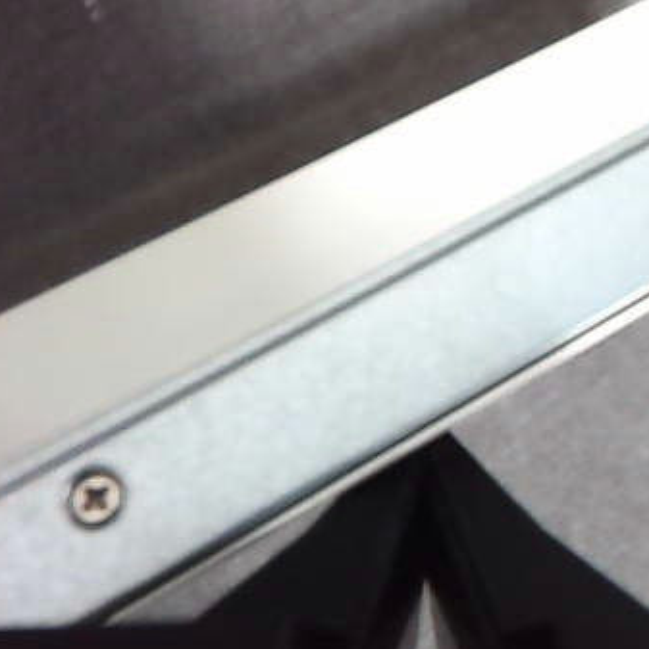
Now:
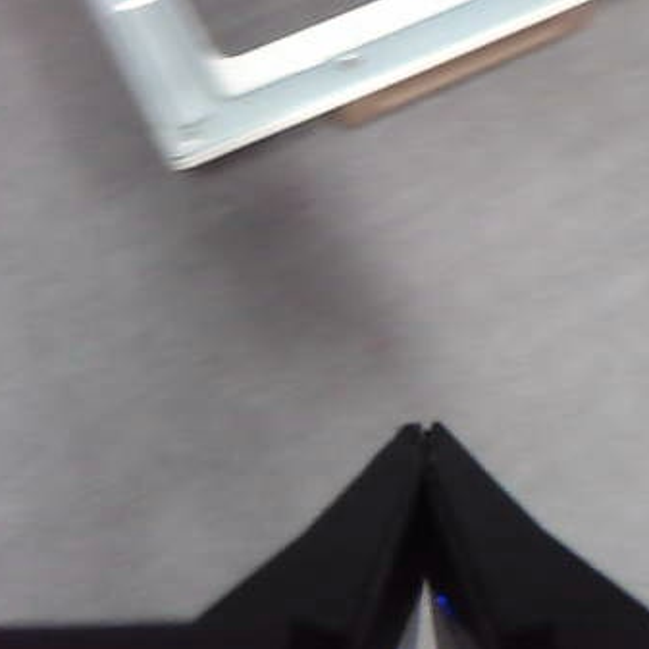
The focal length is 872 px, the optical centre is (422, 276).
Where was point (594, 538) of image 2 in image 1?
out of view
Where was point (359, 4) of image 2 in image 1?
[195, 182]
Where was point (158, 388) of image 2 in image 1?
out of view
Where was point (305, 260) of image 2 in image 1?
out of view
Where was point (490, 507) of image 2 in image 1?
on the gripper
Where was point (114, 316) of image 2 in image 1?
out of view
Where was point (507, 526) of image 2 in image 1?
on the gripper
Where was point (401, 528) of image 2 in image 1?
on the gripper
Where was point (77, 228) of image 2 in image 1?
out of view
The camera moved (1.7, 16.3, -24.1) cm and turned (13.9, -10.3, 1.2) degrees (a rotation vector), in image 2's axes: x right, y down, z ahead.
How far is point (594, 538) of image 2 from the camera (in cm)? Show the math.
In image 1: out of view, so can't triangulate
Depth by eye ≈ 34.5 cm
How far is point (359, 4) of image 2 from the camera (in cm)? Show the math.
In image 1: (195, 182)
Lens distortion: small
Corrected for the turn = (195, 182) rotated by (-13.9, 10.3, -1.2) degrees = (357, 398)
Parallax in y = 398 - 4 = 394 px
Pixels from centre = 398 - 276 = 122 px
Depth = (focal length · move down - pixels from centre · move ahead) / parallax = (872 · 16.3 - 122 · (-24.1)) / 394 = (14213.6 - (-2940.2)) / 394 = 17153.8 / 394 = 43.5 cm
